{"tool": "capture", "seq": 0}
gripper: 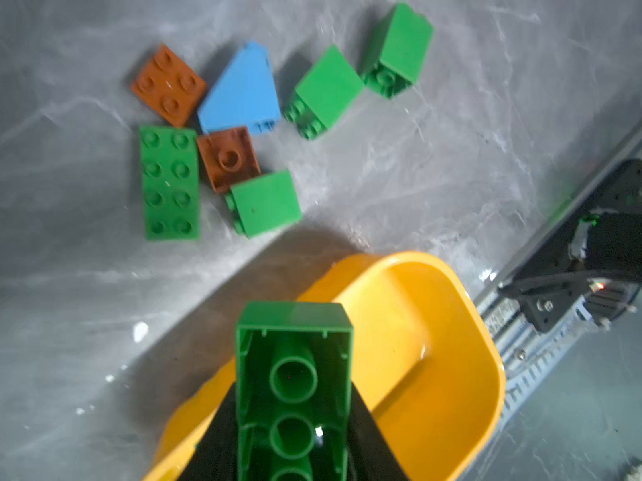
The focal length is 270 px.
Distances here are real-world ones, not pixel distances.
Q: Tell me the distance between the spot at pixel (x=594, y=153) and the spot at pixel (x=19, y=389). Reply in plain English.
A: Roughly 21.2 inches.
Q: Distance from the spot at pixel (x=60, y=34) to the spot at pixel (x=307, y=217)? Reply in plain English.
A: About 7.2 inches.
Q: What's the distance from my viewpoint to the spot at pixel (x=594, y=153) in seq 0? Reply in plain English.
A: It's roughly 12.5 inches from the lens.
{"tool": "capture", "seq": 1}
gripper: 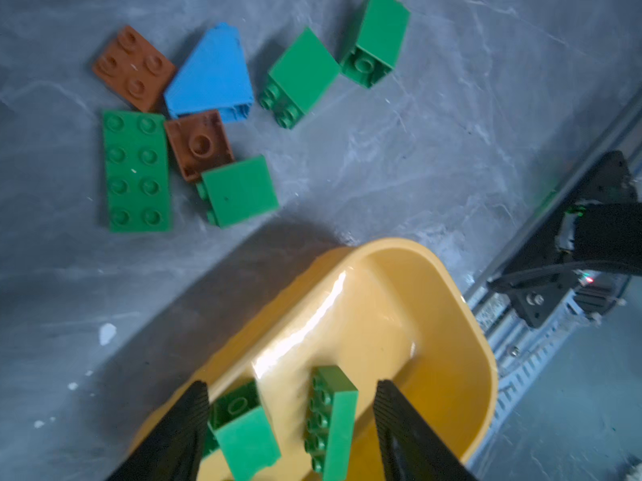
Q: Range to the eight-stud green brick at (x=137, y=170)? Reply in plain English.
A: Around 5.7 inches.
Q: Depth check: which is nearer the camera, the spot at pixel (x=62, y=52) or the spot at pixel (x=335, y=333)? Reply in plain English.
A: I'd say the spot at pixel (x=62, y=52).
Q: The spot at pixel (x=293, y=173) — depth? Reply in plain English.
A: I'd estimate 7.9 inches.
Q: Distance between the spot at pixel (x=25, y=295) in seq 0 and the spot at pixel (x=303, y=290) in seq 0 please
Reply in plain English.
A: Approximately 7.2 inches.
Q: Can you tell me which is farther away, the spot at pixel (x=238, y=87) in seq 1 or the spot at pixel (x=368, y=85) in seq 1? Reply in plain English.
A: The spot at pixel (x=368, y=85) in seq 1 is more distant.
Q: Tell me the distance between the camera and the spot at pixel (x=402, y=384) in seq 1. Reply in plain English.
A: 9.7 inches.
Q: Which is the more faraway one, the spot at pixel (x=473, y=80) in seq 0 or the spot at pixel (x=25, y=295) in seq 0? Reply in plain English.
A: The spot at pixel (x=473, y=80) in seq 0 sits farther back.
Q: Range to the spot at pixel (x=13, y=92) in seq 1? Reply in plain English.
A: Depth: 5.3 inches.
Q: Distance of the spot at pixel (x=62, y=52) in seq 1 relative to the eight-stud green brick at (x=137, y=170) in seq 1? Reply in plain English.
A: They're about 3.1 inches apart.
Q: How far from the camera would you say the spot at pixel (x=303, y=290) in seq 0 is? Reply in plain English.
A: Approximately 8.5 inches.
